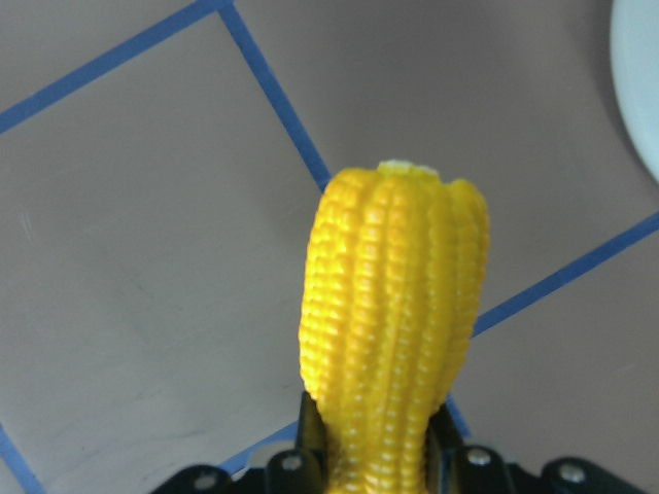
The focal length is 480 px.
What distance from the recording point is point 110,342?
0.909ft

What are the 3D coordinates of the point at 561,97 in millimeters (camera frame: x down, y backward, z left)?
(-87, -278, -133)

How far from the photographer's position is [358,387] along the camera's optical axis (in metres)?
0.13

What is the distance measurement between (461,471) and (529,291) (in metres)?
0.20

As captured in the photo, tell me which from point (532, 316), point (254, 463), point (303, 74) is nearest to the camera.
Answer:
point (254, 463)

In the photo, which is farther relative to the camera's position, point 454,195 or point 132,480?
point 132,480

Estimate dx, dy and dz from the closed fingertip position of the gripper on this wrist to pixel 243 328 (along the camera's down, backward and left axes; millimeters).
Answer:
(-10, -120, 65)

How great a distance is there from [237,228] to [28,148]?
123 mm

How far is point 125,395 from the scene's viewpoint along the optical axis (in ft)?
0.92

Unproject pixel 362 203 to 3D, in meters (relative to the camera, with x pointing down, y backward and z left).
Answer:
(-0.011, -0.127, -0.008)

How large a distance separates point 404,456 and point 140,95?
0.764 ft

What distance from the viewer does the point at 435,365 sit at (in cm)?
12.7

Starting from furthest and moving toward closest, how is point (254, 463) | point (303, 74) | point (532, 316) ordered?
1. point (532, 316)
2. point (303, 74)
3. point (254, 463)

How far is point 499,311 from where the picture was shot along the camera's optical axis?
28.8 centimetres

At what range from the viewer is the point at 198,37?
0.866 ft

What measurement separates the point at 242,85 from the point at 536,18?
0.17m

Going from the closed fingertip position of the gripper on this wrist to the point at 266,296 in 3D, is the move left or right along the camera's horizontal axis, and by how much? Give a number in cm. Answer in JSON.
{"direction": "left", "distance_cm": 5.2}

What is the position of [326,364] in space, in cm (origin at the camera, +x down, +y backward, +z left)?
(3.3, -13.0, 0.2)

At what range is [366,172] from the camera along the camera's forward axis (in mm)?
135

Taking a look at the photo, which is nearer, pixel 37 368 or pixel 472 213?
pixel 472 213

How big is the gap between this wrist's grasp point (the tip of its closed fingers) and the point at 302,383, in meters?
0.13

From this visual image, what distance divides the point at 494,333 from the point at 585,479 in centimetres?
19.3

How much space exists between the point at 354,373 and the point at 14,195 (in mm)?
240

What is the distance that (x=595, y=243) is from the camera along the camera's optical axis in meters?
0.29

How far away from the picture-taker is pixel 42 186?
0.875ft

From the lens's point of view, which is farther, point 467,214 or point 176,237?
point 176,237

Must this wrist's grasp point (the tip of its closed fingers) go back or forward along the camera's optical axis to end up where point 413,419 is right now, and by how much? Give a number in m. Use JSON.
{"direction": "back", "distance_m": 0.031}
